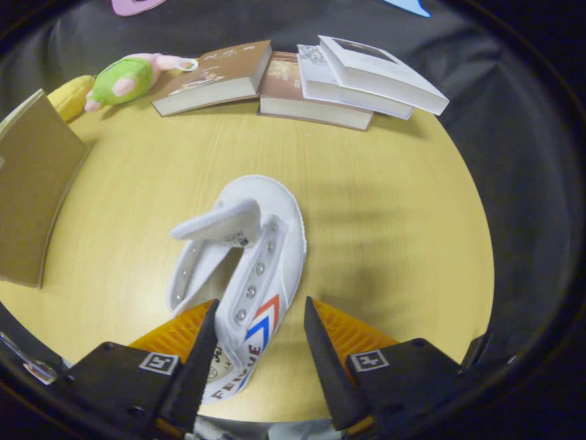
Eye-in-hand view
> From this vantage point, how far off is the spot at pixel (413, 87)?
20.3 centimetres
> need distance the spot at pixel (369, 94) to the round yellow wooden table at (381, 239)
22.2 centimetres
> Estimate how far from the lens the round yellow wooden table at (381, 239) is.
23.5 centimetres
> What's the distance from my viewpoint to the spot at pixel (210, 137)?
27.1 centimetres
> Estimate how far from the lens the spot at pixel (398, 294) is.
21.2 centimetres
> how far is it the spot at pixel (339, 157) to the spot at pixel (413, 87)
16.4 centimetres
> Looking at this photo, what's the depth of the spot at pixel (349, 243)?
22.9 centimetres
